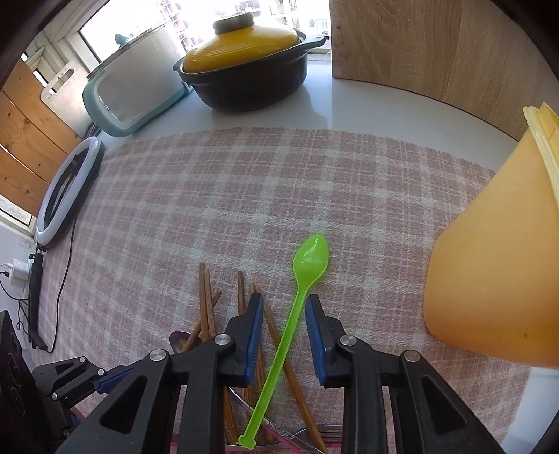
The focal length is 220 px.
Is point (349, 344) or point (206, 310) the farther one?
point (206, 310)

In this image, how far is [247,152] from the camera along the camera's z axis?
0.20 metres

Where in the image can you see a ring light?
(66,192)

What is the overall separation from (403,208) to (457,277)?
3.35 inches

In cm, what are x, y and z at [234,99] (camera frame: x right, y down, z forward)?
(-5.3, -16.5, 20.4)

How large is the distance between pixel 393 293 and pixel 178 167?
0.804ft

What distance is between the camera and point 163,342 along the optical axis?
6.07 inches

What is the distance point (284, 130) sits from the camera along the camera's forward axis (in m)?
0.20

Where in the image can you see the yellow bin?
(496, 272)

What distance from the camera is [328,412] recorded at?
118 millimetres

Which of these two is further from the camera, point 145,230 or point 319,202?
point 145,230

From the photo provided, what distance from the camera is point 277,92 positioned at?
0.20m

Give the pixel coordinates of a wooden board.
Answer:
(436, 45)

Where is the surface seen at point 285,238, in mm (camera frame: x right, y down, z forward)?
(3, -3, 167)

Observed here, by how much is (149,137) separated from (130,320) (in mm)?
259

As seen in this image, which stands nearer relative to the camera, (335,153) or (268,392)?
(268,392)

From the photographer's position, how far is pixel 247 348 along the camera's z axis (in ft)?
0.25

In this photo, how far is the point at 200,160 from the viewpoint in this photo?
209mm

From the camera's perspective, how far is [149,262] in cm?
18.1

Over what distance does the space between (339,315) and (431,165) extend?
17.0 centimetres

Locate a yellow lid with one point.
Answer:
(243, 48)
